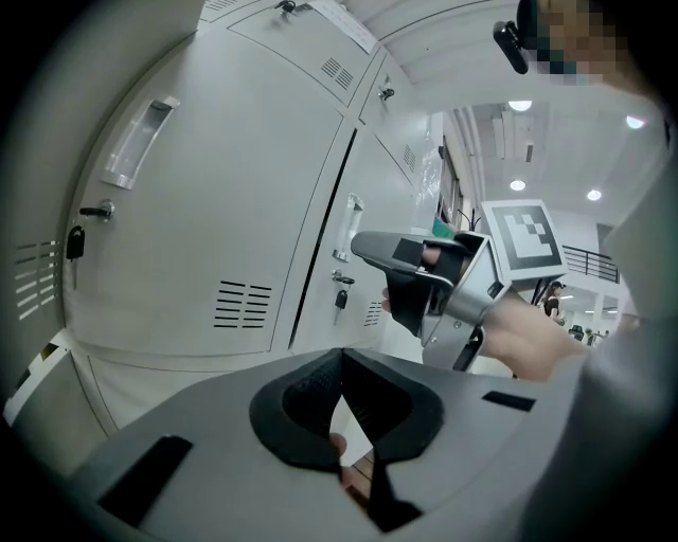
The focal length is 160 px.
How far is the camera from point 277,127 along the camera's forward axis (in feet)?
0.521

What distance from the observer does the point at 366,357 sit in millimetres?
90

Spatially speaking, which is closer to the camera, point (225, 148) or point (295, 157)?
point (225, 148)

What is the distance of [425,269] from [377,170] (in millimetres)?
270

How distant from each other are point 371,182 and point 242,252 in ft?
0.869

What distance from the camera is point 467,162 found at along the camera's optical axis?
3.121m

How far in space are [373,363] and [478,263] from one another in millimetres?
96

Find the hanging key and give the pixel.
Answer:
(340, 299)

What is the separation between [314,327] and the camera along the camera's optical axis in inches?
10.11

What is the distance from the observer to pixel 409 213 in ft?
1.377

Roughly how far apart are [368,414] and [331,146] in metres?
0.321

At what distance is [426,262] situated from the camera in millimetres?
126

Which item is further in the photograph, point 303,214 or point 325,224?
point 325,224

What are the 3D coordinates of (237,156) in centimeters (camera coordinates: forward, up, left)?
(14.1, 13.1, 11.6)

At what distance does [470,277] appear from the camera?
90 millimetres

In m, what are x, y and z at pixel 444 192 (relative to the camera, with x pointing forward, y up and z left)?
(2.952, 1.740, -2.308)

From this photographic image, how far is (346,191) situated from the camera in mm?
254
